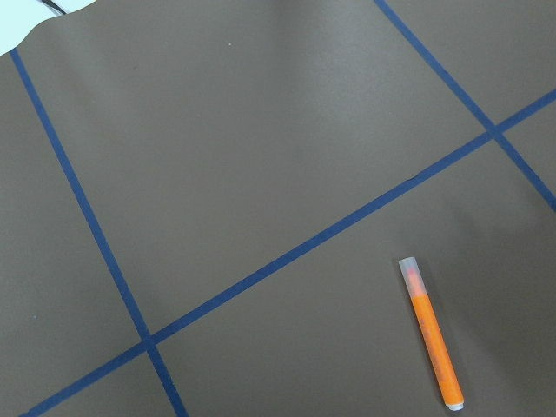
which is deeper the spot at pixel [40, 56] or the spot at pixel [165, 229]
the spot at pixel [40, 56]
Estimate depth: the spot at pixel [419, 378].
about 360 mm
Taking the spot at pixel [303, 139] as the closer one, how much farther is the spot at pixel [82, 23]?
about 66 mm
How far into the scene is the spot at pixel [430, 120], counting from the camera?
about 418 mm
Compute the norm of the vector from the spot at pixel [419, 378] to the spot at pixel [303, 139].
about 256 mm
What depth would a depth sensor at the camera report for the spot at pixel [61, 346]?
about 400 mm
